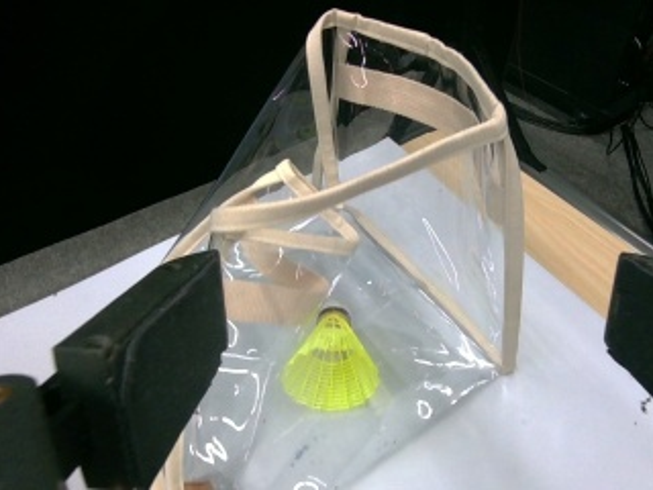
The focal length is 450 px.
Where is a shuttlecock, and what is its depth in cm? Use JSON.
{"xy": [333, 366], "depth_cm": 30.3}
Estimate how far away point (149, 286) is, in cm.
7.5
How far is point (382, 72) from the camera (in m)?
0.310
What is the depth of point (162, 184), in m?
1.159
